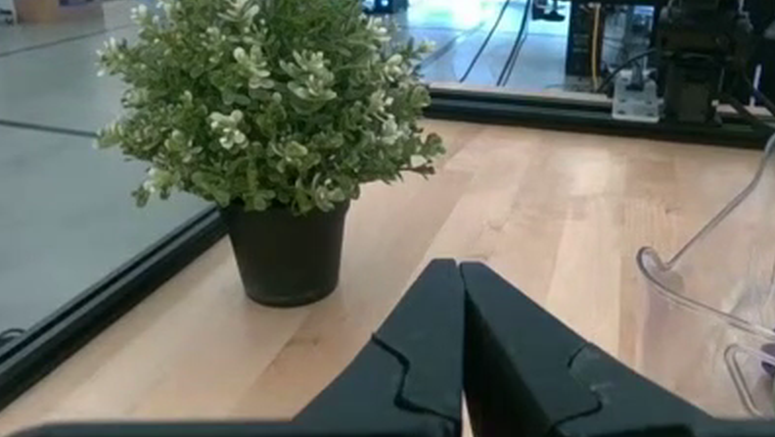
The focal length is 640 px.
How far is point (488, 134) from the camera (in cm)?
73.7
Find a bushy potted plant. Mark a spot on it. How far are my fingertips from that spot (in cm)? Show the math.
Where the fingertips would meet: at (465, 295), depth ≈ 11.0 cm
Bushy potted plant: at (276, 93), depth ≈ 31.5 cm
Forward = object depth - fingertip depth = 31.5 - 11.0 = 20.5 cm
Right of the fingertips ≈ -7.4 cm
Down from the fingertips ≈ -6.4 cm
Straight-line distance = √(forward² + right² + down²) = √(20.5² + (-7.4)² + (-6.4)²) = 22.7 cm
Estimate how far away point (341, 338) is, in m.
0.388
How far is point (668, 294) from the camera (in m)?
0.233
